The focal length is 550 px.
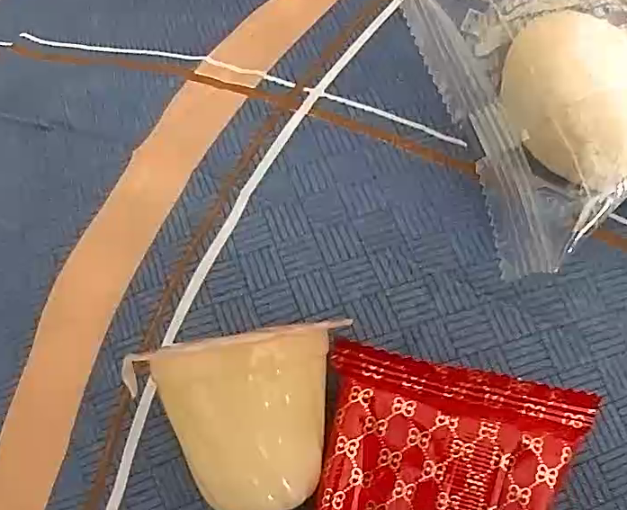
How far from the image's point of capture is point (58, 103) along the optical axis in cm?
19.8

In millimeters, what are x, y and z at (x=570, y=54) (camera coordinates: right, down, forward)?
(57, -51, 117)

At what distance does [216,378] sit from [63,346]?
0.233 feet

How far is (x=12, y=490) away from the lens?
133mm

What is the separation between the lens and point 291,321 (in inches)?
5.48

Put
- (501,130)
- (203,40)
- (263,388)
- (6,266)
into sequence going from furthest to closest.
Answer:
1. (203,40)
2. (6,266)
3. (501,130)
4. (263,388)

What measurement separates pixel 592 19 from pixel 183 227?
0.123 m

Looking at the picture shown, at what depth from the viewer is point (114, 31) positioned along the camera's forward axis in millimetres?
213

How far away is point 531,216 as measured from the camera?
123mm

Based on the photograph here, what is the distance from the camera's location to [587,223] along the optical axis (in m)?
0.119

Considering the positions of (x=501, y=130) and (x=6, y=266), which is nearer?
(x=501, y=130)

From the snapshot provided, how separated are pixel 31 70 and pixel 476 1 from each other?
0.184 m

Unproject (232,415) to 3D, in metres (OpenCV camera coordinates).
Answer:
(-0.016, 0.030, 0.102)

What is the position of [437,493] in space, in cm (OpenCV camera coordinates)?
(2.5, 4.8, 10.2)

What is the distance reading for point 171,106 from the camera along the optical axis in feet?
0.599

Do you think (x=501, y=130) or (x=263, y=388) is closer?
(x=263, y=388)

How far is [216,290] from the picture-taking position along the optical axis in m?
0.147

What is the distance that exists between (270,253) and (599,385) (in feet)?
0.299

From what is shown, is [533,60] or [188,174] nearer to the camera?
[533,60]

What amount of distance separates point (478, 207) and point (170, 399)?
0.092m

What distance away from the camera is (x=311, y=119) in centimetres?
16.9

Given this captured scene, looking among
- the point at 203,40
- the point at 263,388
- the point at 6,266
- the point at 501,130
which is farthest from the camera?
the point at 203,40

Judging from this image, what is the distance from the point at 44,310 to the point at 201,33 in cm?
11.4
